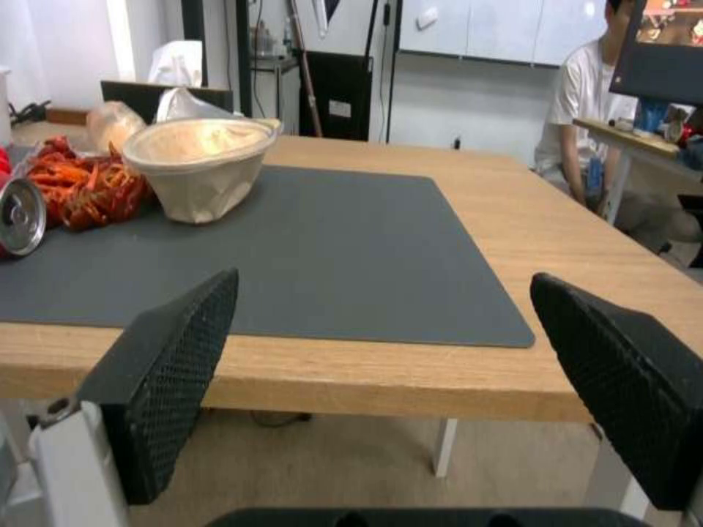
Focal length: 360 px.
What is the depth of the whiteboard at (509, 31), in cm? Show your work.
Physical span ≈ 47.6 cm
Endpoints: (469, 31), (537, 31)
Span in pixels = 537 − 469 = 68 px
Distance from the camera = focal length × physical span / span in pixels = 360 × 47.6 / 68 = 252.0 cm
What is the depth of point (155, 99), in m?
0.69
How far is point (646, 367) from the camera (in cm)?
7.7
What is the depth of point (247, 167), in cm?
42.0
